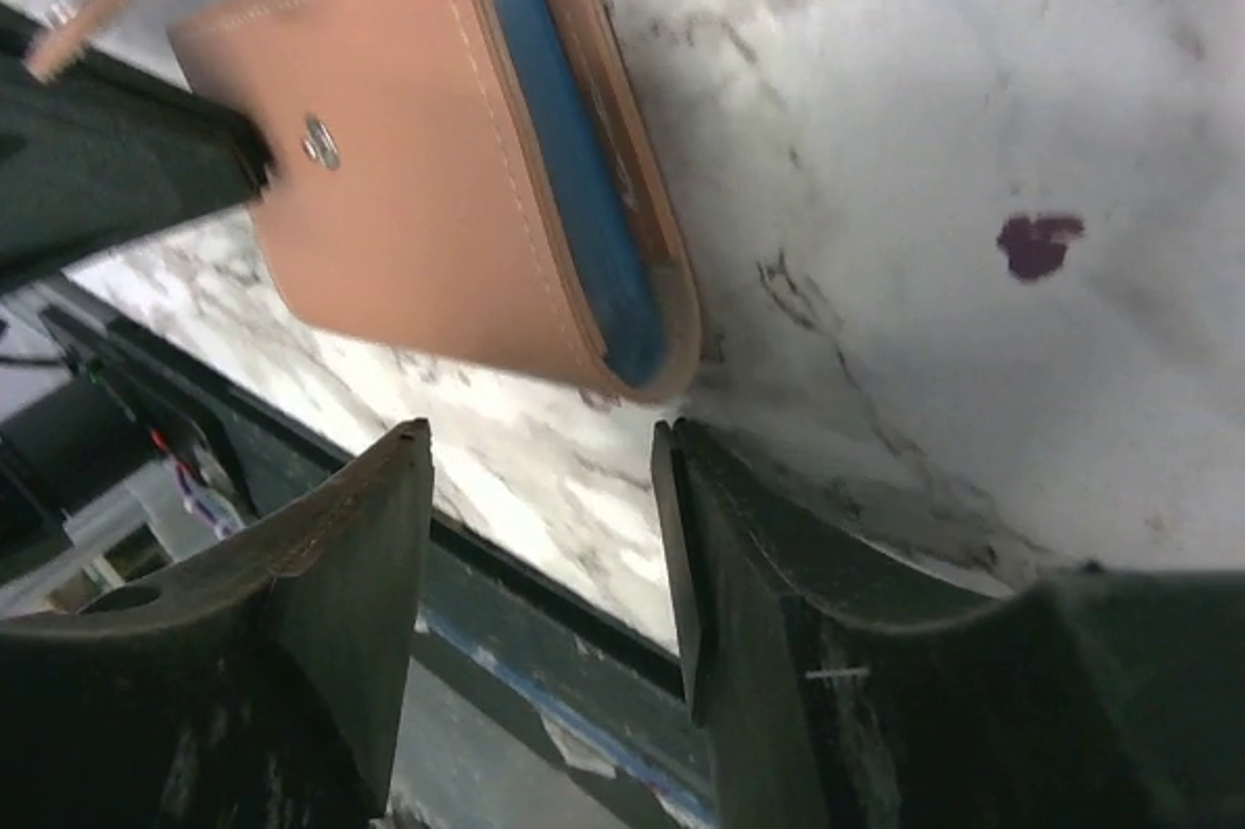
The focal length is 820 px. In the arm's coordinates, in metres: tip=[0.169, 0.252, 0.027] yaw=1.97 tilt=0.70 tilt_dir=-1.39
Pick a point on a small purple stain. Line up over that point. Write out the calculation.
Small purple stain: at (1032, 243)
Going straight down, the gripper lands at: (608, 388)
Error right in the image: about 0.059 m
Error up in the image: about 0.061 m
Image right, in the arm's axes = (cos(yaw), sin(yaw)) = (cos(1.97), sin(1.97)) = (-0.389, 0.921)
Image up, in the arm's axes = (-sin(yaw), cos(yaw)) = (-0.921, -0.389)
Move = error right * image right + error up * image up = 0.059 * (-0.389, 0.921) + 0.061 * (-0.921, -0.389) = (-0.079, 0.031) m
Target = tip + move = (0.169, 0.252) + (-0.079, 0.031) = (0.090, 0.283) m
Length of the move = sqrt((-0.079)^2 + 0.031^2) = 0.085 m
Already lined up (within 0.02 m)? 0.085 >= 0.02, so no
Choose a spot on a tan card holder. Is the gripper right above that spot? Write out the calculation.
Tan card holder: at (406, 214)
Going straight down, the gripper lands at: (608, 388)
Error right in the image: about -0.022 m
Error up in the image: about 0.043 m
Image right, in the arm's axes = (cos(yaw), sin(yaw)) = (cos(1.97), sin(1.97)) = (-0.389, 0.921)
Image up, in the arm's axes = (-sin(yaw), cos(yaw)) = (-0.921, -0.389)
Move = error right * image right + error up * image up = -0.022 * (-0.389, 0.921) + 0.043 * (-0.921, -0.389) = (-0.031, -0.037) m
Target = tip + move = (0.169, 0.252) + (-0.031, -0.037) = (0.138, 0.215) m
Length of the move = sqrt((-0.031)^2 + (-0.037)^2) = 0.048 m
Lined up (within 0.02 m)? 0.048 >= 0.02, so no
